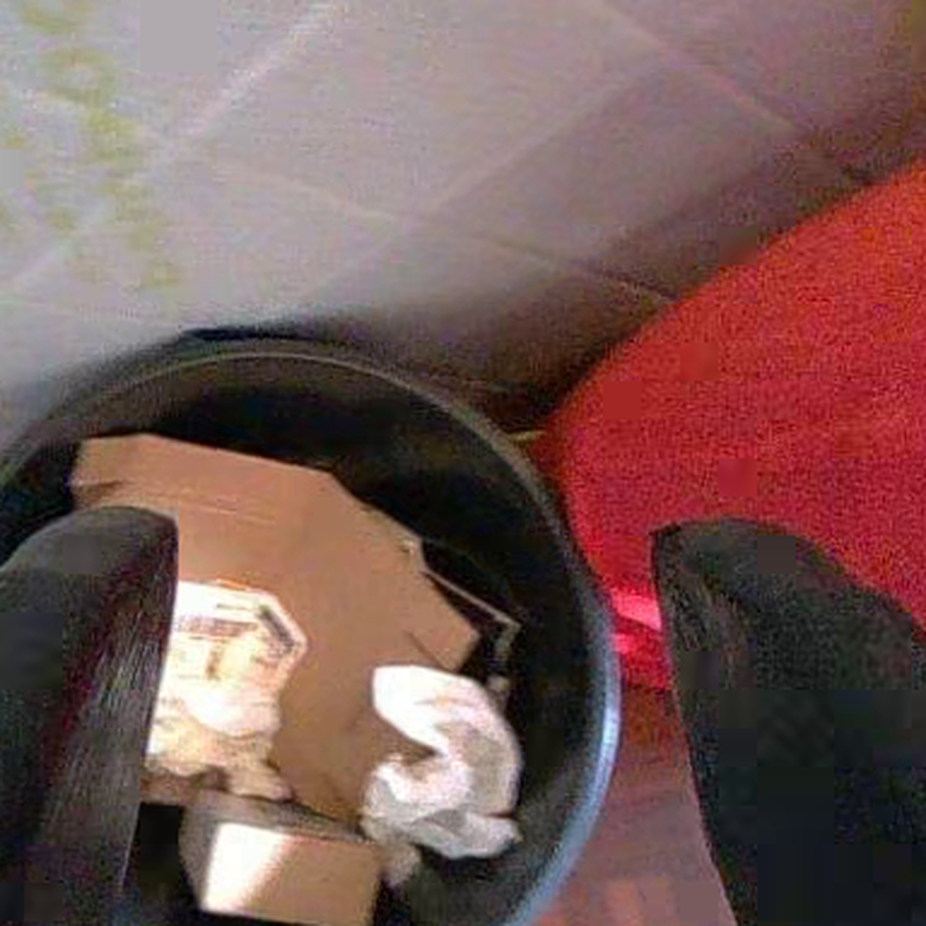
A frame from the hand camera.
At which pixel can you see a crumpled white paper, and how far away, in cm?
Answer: column 442, row 768, 45.0 cm
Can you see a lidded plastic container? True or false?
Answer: false
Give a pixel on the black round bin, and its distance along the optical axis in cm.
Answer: column 572, row 645, 43.2 cm
